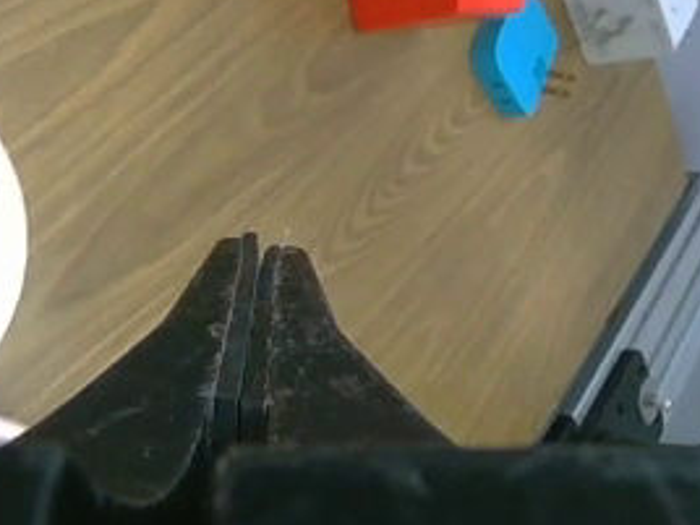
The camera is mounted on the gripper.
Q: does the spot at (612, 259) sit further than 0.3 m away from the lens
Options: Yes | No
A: Yes
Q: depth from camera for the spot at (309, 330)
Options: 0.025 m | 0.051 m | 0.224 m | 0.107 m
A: 0.107 m
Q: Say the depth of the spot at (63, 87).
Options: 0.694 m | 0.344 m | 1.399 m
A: 0.344 m
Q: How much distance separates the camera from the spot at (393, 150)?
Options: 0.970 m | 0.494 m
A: 0.494 m
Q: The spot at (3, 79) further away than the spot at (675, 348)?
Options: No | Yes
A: No
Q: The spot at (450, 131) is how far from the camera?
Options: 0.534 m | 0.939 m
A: 0.534 m
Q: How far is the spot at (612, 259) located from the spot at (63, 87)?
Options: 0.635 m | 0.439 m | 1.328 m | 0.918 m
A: 0.439 m
